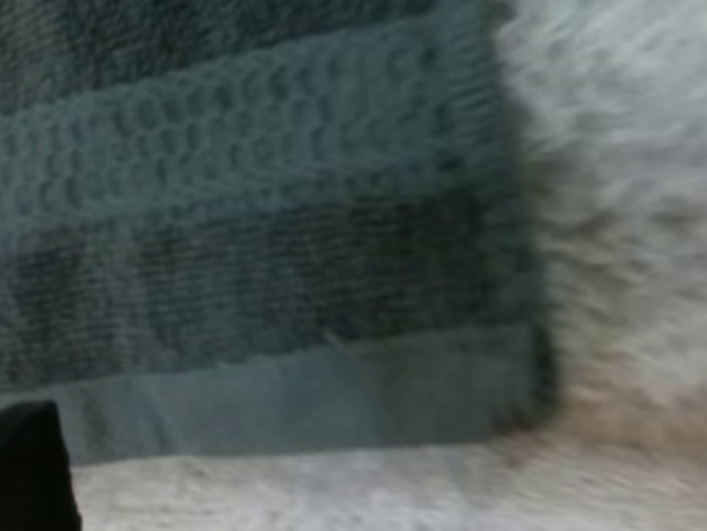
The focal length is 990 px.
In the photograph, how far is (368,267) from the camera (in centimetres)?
16.2

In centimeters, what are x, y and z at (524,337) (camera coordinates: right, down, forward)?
(2.7, 1.1, 15.4)

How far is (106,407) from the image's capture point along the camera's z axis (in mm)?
200

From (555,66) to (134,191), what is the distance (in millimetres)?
81

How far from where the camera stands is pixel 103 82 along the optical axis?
184 millimetres

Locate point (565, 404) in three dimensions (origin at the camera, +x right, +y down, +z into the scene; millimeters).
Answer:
(33, 22, 154)

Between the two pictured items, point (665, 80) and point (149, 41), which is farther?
point (149, 41)

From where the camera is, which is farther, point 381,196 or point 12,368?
point 12,368

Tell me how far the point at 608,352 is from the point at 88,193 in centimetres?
10.1

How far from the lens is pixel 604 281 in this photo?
0.484 feet

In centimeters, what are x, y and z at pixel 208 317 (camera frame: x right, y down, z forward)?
(-2.6, 0.9, 18.1)

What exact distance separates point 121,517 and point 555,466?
0.325 ft

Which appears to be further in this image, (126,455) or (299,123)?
(126,455)

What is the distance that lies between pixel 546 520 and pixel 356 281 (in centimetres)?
4.9

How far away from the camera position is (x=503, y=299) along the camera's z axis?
15.4 centimetres

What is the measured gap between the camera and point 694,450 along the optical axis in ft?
0.48

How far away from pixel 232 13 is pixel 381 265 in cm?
4.8

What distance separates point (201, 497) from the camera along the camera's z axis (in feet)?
0.65

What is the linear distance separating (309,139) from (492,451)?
0.194 feet

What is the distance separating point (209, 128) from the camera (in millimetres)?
172

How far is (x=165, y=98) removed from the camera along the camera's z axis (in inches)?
6.92
